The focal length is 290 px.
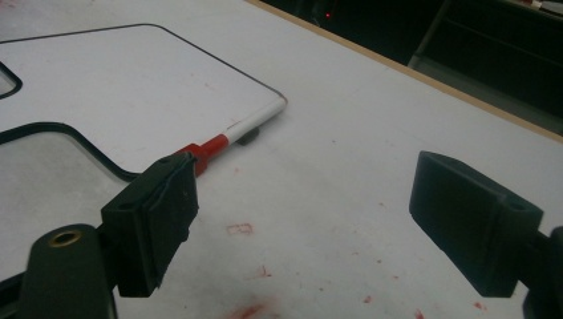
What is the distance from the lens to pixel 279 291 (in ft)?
0.458

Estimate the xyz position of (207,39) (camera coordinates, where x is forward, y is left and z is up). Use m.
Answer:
(0.342, 0.087, 0.143)

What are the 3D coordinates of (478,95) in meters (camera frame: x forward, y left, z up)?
(1.408, -0.972, 0.315)

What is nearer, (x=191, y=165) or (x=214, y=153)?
(x=191, y=165)

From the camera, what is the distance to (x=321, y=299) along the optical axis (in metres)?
0.141

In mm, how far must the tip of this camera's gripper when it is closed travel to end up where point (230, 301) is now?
69

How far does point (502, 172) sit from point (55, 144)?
358 mm

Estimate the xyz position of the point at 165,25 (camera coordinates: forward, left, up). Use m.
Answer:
(0.342, 0.138, 0.159)

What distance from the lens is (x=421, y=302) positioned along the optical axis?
152 millimetres

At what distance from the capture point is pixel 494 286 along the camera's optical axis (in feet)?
0.226

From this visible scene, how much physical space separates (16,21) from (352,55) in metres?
0.379

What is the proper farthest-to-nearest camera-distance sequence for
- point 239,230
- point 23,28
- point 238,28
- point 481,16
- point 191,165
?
point 481,16 → point 238,28 → point 23,28 → point 239,230 → point 191,165

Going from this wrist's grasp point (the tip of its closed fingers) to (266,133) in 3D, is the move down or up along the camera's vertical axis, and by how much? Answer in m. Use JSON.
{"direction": "up", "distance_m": 0.027}

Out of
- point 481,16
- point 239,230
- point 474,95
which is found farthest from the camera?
point 474,95

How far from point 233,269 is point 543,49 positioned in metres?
1.637

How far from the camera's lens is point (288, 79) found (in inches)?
12.25

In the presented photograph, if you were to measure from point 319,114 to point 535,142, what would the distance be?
0.265m

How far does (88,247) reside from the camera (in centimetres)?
5.8

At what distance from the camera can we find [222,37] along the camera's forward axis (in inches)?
13.93

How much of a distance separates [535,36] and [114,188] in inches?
65.05

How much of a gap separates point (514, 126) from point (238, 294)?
15.14 inches

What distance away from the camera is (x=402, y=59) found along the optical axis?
5.134ft

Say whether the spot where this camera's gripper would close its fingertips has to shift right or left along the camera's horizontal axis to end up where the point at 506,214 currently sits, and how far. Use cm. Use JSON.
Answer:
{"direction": "right", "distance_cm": 4.2}

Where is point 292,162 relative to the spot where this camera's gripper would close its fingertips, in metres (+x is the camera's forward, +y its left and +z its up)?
(0.099, 0.000, 0.004)

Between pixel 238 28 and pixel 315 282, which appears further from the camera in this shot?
pixel 238 28

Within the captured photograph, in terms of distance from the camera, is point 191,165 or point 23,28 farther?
point 23,28

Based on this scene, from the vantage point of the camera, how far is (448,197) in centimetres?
8.2
